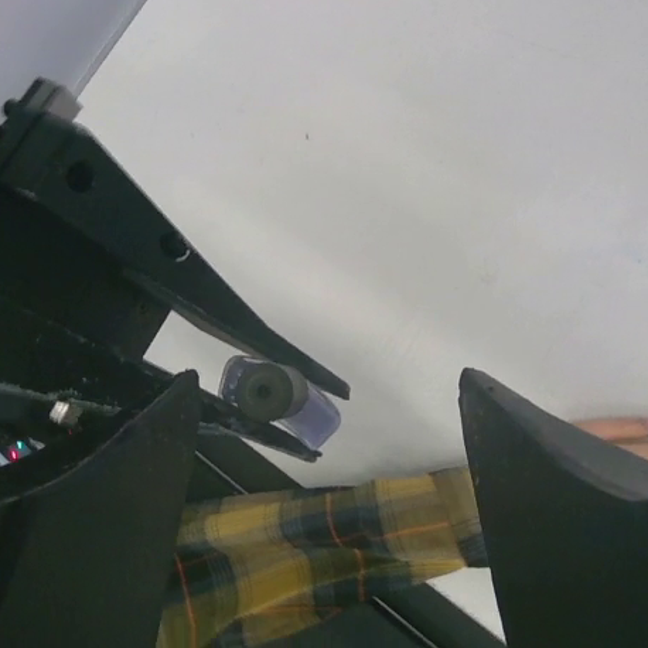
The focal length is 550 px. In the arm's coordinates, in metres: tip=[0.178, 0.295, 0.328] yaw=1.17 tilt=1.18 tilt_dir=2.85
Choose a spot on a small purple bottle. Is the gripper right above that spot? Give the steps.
Small purple bottle: at (268, 391)
Going straight down, the gripper lands at: (434, 445)
Offset right in the image ≈ -0.022 m
Offset up in the image ≈ 0.000 m
Image right, in the arm's axes = (cos(yaw), sin(yaw)) = (cos(1.17), sin(1.17)) = (0.390, 0.921)
Image up, in the arm's axes = (-sin(yaw), cos(yaw)) = (-0.921, 0.390)
Move = offset right × image right + offset up × image up = -0.022 × (0.390, 0.921) + 0.000 × (-0.921, 0.390) = (-0.009, -0.020) m
Goal = tip + move = (0.178, 0.295) + (-0.009, -0.020) = (0.169, 0.275) m
Length of the move = √((-0.009)² + (-0.020)²) = 0.022 m
Lined up (within 0.02 m)? 0.022 ≥ 0.02, so no
